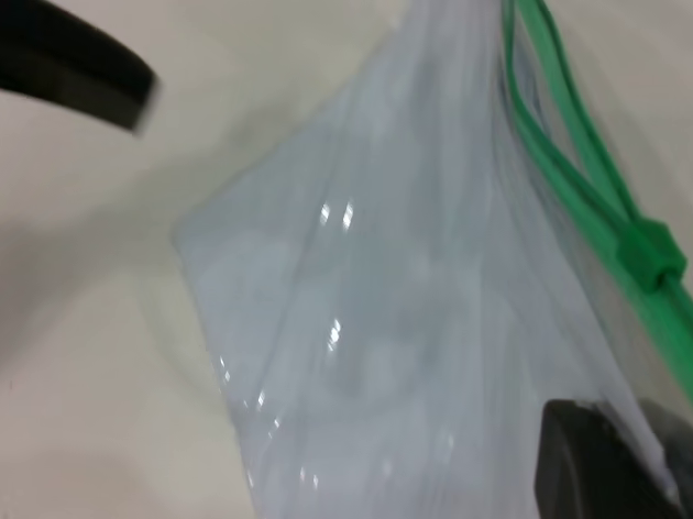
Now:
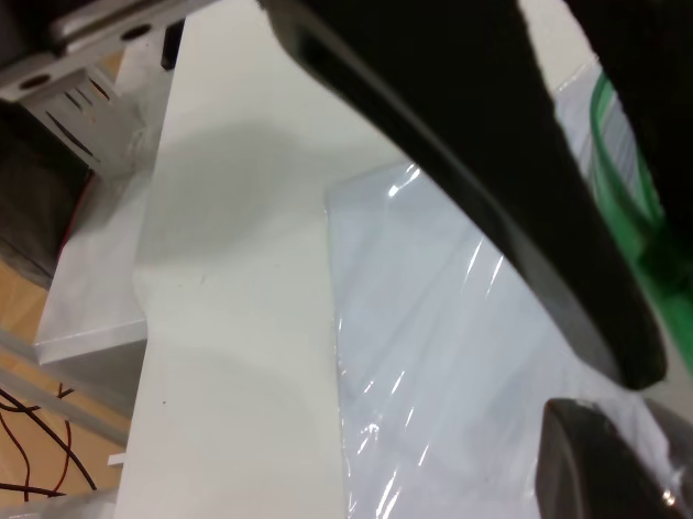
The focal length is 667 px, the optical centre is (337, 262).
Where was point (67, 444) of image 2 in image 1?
out of view
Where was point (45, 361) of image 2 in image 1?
out of view
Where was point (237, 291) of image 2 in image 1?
[46, 382]
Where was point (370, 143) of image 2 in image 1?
[128, 199]
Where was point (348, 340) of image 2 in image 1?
[156, 388]
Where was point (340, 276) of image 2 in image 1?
[134, 332]
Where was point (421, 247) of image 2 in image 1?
[196, 279]
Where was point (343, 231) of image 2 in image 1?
[126, 289]
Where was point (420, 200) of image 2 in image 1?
[184, 236]
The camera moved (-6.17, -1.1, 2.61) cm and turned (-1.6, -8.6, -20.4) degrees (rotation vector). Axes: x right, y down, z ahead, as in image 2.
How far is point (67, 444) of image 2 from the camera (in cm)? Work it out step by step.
Same point in image 1: out of view, so can't triangulate
Depth by eye ~ 170.0 cm
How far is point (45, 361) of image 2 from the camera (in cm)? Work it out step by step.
Same point in image 1: out of view, so can't triangulate
Depth by eye ~ 112.6 cm
